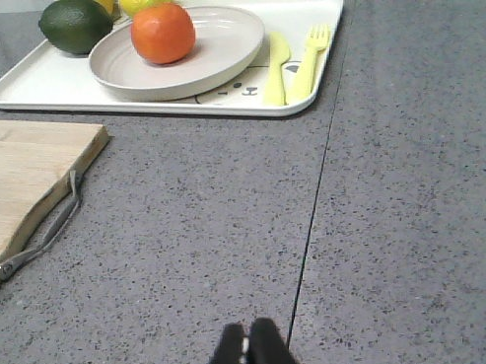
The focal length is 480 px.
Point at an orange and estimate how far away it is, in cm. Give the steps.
Location: (163, 29)
Edges: (133, 43), (192, 24)
Apparent size = sqrt((192 - 133)^2 + (43 - 24)^2) = 62 px
True size: about 6.8 cm
Depth = focal length * true size / apparent size = 480 * 6.8 / 62 = 52.6 cm
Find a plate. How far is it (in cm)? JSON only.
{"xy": [231, 34], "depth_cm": 59.8}
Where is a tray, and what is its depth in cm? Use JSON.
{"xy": [50, 79], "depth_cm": 57.8}
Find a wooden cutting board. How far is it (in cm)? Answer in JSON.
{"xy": [0, 170], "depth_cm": 43.4}
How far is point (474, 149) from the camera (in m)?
0.390
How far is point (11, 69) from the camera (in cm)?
58.9
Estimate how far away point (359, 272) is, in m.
0.319
